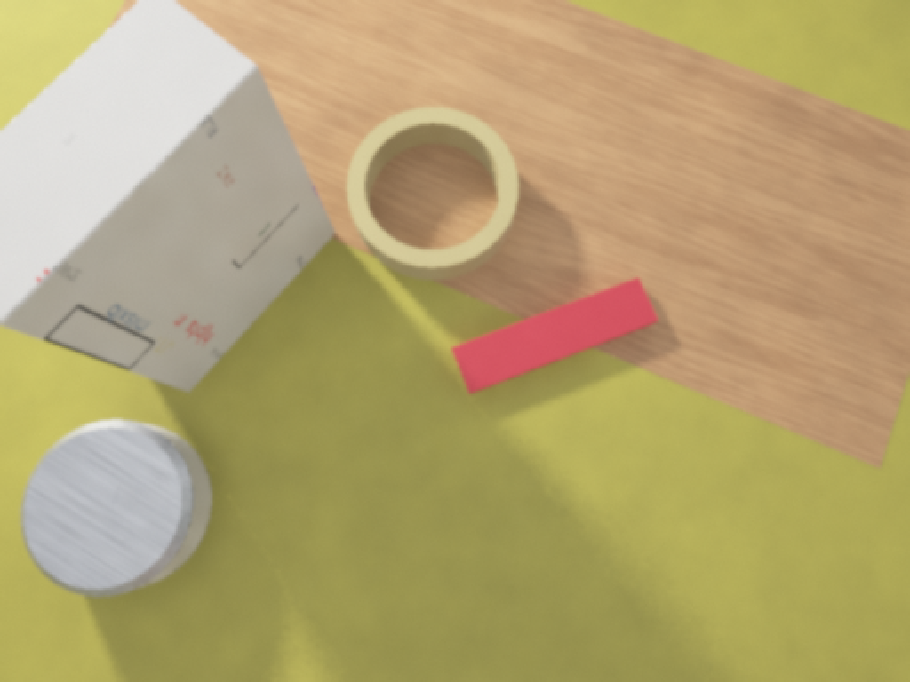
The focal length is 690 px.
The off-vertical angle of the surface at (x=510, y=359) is 90 deg.
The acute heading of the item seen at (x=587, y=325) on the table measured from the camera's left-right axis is 21 deg.
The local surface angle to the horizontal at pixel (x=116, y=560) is 0 deg.
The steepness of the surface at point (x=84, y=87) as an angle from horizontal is 0 deg.
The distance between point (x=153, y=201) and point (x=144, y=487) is 16.0 cm.
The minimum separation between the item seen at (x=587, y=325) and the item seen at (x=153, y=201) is 9.7 cm.
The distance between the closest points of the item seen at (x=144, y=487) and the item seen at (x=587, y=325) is 14.7 cm.
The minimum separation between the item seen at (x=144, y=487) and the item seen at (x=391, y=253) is 14.6 cm.
